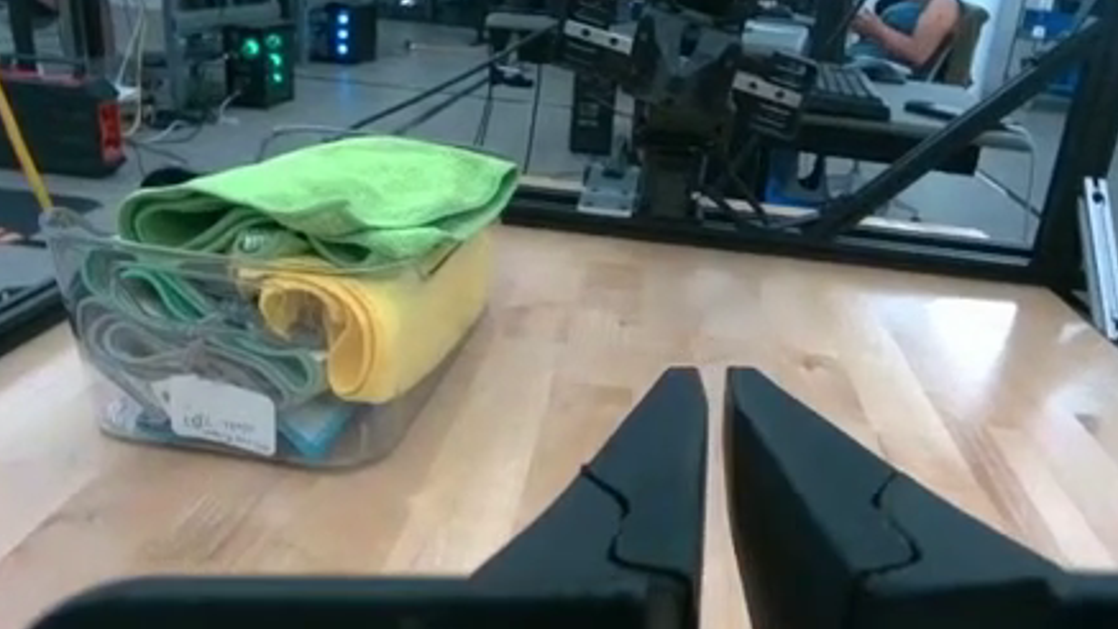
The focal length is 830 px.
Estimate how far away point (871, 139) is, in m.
1.25
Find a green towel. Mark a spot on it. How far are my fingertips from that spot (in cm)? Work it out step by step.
Where the fingertips would meet: at (715, 409), depth ~ 11.0 cm
Green towel: at (436, 182), depth ~ 47.7 cm
Forward = object depth - fingertip depth = 47.7 - 11.0 = 36.7 cm
Right of the fingertips ~ -12.7 cm
Down from the fingertips ~ -6.6 cm
Distance = sqrt(forward**2 + right**2 + down**2) = sqrt(36.7**2 + (-12.7)**2 + (-6.6)**2) = 39.4 cm
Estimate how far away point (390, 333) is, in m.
0.38
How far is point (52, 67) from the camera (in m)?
3.44
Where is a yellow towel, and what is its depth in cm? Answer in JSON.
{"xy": [395, 318], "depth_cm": 38.3}
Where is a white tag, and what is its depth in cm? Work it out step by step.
Position in the image: (218, 412)
Edge pixels: (161, 400), (273, 425)
Size in pixels = sqrt((273 - 161)**2 + (425 - 400)**2) = 115 px
True size ~ 5.4 cm
Depth = focal length * true size / size in pixels = 830 * 5.4 / 115 = 39.0 cm
